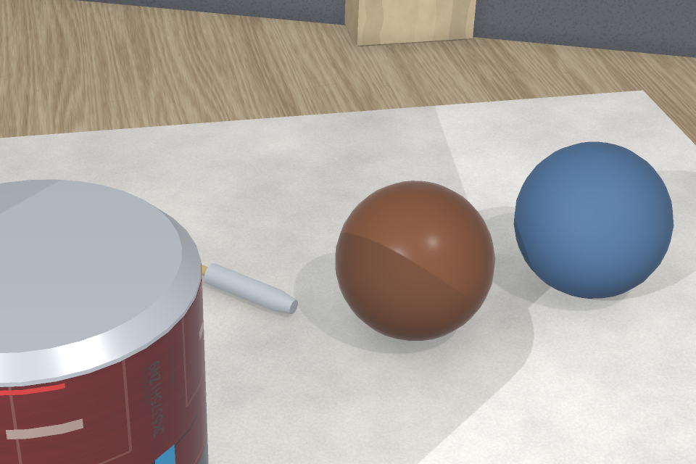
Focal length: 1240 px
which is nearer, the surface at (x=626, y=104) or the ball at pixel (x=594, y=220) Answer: Going with the ball at pixel (x=594, y=220).
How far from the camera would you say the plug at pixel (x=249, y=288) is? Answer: Maybe 0.436 m.
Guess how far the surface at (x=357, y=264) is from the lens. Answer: I'd estimate 0.399 m.
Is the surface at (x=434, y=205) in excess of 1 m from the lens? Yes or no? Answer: No
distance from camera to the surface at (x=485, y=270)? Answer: Maybe 0.403 m.
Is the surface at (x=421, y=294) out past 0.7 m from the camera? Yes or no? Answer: No
